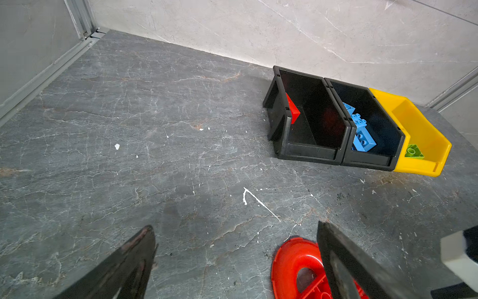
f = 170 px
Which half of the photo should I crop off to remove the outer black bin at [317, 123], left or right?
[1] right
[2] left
1
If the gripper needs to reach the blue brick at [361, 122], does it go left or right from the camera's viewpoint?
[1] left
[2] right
2
